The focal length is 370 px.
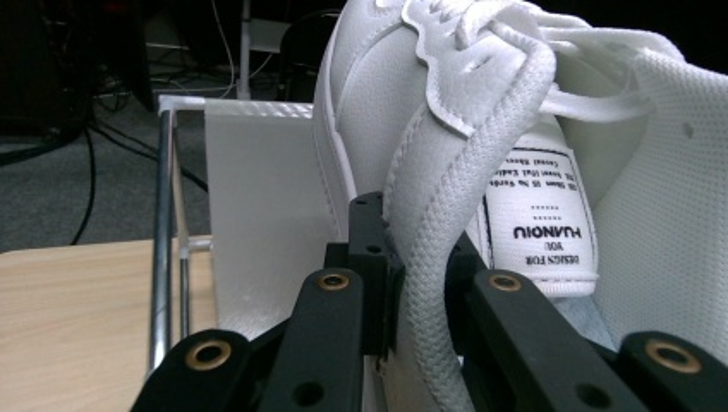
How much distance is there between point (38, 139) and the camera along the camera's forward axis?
1333 mm

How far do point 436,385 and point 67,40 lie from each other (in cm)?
202.4

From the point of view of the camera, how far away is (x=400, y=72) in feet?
0.44

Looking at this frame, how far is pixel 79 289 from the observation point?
368 millimetres

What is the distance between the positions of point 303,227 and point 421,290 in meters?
0.17

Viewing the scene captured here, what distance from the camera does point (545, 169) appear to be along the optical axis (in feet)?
0.44

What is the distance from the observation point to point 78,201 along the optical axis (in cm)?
120.1

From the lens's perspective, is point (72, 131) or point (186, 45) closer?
point (72, 131)

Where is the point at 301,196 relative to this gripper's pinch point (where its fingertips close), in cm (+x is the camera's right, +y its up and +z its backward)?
(-5.4, 1.4, -15.4)

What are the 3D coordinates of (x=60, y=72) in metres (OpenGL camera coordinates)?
(-1.047, 0.460, -1.276)

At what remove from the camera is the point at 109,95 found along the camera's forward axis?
1.63m

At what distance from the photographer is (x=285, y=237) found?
0.23 metres

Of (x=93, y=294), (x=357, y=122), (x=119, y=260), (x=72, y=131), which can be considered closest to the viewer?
(x=357, y=122)

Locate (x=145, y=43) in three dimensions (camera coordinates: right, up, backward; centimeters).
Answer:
(-81.0, 60.1, -136.8)

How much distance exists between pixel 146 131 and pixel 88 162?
267 mm

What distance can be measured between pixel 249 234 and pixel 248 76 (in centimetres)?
181.4

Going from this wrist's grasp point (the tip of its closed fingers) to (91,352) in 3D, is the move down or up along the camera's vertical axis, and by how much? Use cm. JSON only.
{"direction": "down", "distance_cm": 12.3}

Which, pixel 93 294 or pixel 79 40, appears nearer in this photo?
pixel 93 294

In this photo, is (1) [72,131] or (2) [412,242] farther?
(1) [72,131]

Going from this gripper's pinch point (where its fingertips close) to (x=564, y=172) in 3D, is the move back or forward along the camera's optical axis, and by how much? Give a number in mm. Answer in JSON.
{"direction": "forward", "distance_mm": 21}

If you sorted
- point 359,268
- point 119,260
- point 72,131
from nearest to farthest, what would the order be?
1. point 359,268
2. point 119,260
3. point 72,131

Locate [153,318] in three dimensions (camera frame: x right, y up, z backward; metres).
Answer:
(-0.097, -0.052, -0.171)

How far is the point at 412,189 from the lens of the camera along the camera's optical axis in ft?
0.29

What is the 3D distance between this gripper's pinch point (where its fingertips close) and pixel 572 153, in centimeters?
7.8

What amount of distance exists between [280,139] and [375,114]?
7.27 inches

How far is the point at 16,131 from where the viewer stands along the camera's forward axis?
1289mm

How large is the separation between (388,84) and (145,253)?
387mm
